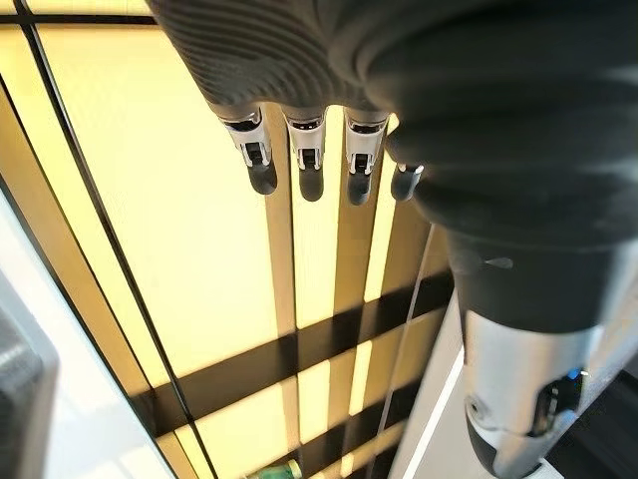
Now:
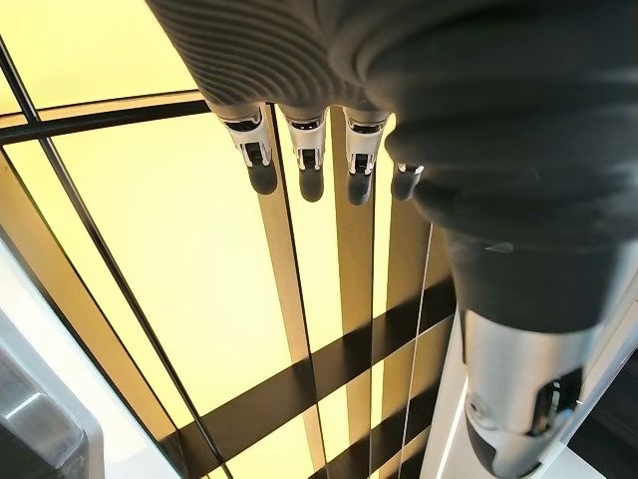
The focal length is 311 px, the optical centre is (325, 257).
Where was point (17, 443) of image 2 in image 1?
out of view
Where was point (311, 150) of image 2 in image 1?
on the gripper
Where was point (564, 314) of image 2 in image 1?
on the gripper
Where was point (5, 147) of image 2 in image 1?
out of view
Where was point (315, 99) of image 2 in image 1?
on the gripper
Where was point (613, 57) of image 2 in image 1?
on the gripper
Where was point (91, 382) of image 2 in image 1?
[55, 309]
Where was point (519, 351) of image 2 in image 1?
on the gripper
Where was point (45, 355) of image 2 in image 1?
[2, 263]
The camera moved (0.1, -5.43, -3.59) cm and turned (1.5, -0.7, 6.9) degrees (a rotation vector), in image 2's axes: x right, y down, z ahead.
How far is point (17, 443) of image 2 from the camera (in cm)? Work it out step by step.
In image 1: out of view, so can't triangulate
Estimated depth ≈ 28.6 cm
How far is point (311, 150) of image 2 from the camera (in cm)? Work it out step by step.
In image 1: it moves with the camera, so can't triangulate
Estimated depth ≈ 15.4 cm
